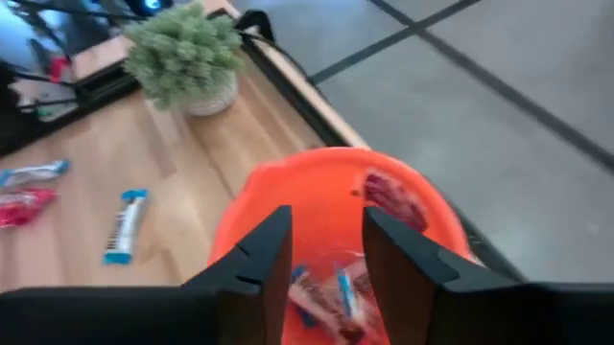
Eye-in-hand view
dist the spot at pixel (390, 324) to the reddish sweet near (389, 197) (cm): 18
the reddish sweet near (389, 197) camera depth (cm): 26
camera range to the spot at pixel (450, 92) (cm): 150
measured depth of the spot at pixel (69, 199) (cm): 43
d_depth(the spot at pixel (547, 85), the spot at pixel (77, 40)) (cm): 81
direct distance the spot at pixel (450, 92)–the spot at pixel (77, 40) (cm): 146
